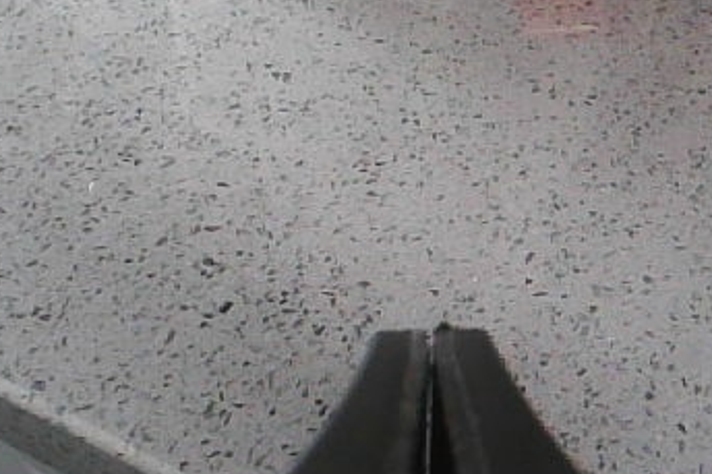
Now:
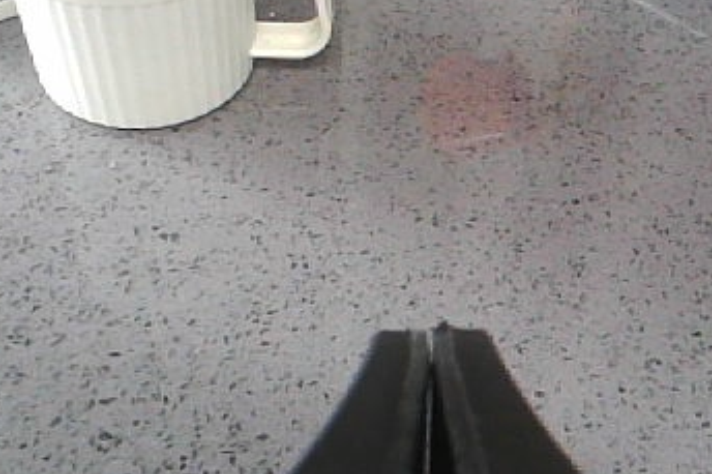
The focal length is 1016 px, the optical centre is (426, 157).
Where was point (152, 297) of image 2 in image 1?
[261, 133]
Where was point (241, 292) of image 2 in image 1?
[350, 140]
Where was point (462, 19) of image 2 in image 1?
out of view
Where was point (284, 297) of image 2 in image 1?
[393, 150]
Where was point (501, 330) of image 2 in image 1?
[613, 211]
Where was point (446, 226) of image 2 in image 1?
[563, 100]
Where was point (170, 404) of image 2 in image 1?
[274, 240]
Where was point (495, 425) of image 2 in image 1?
on the gripper
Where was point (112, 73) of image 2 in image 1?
out of view
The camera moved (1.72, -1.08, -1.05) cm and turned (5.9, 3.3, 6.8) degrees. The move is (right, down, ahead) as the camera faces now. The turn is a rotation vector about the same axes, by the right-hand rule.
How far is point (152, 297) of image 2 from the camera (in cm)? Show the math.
Match in image 1: (261, 133)
Lens distortion: small
With the camera's turn undone = (261, 133) rotated by (-5.9, -3.3, -6.8) degrees = (204, 261)
Disparity in x = 204 − 152 = 52 px
Pixels from centre = 204 − 426 = -222 px
Depth = (focal length × move right − pixels from centre × move ahead) ÷ disparity = (1016 × 1.72 − (-222) × (-1.05)) ÷ 52 = (1747.52 − 233.1) ÷ 52 = 1514.42 ÷ 52 = 29.1 cm
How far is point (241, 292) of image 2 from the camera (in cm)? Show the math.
Match in image 1: (350, 140)
Lens distortion: small
With the camera's turn undone = (350, 140) rotated by (-5.9, -3.3, -6.8) degrees = (295, 258)
Disparity in x = 295 − 241 = 54 px
Pixels from centre = 295 − 426 = -131 px
Depth = (focal length × move right − pixels from centre × move ahead) ÷ disparity = (1016 × 1.72 − (-131) × (-1.05)) ÷ 54 = (1747.52 − 137.55) ÷ 54 = 1609.97 ÷ 54 = 29.8 cm
